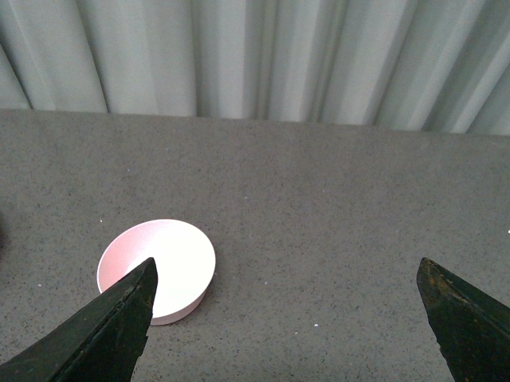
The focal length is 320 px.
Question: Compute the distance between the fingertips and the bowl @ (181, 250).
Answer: about 12 in

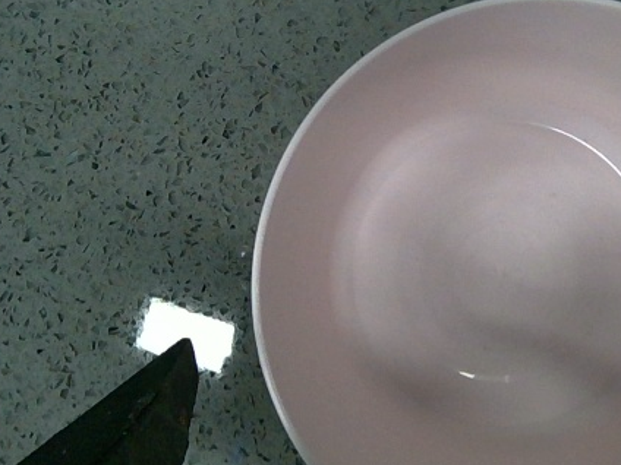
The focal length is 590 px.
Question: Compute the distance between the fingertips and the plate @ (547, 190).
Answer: about 3 in

